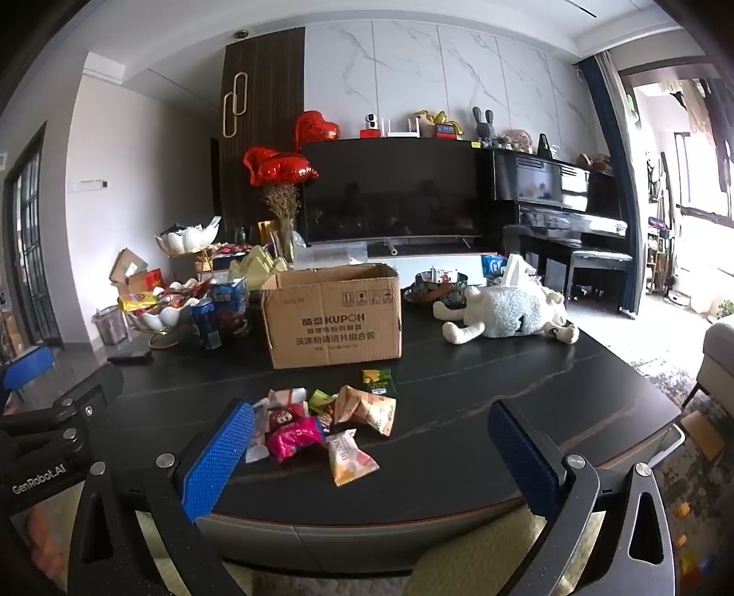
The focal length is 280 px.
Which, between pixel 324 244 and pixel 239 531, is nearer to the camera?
pixel 239 531

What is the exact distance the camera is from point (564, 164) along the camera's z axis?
1.537 meters

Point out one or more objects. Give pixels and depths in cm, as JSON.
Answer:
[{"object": "green packet", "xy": [379, 382], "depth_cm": 43.0}, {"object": "pink packet", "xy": [294, 436], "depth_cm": 30.0}, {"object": "white plush sheep", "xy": [505, 314], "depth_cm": 53.4}, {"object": "orange-white packet", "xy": [351, 459], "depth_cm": 28.6}]

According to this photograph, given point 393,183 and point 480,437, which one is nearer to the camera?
point 480,437

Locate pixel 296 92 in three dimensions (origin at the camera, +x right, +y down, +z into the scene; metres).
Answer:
(-0.539, -1.602, 1.512)

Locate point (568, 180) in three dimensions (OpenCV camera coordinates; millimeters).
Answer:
(1509, -1039, 1597)

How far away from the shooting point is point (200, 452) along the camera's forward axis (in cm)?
7.0

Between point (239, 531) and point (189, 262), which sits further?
point (189, 262)

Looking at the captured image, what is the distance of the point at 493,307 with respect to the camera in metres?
0.537

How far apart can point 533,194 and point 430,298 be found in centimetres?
160.5

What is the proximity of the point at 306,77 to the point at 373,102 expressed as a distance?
56.1cm

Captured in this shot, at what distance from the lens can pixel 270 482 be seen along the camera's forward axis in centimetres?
26.7

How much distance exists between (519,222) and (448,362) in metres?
1.367

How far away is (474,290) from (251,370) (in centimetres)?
47.7

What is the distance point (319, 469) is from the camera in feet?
0.947

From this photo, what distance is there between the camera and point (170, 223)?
97.61 inches

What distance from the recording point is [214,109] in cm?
252.6

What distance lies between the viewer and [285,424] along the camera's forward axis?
346mm
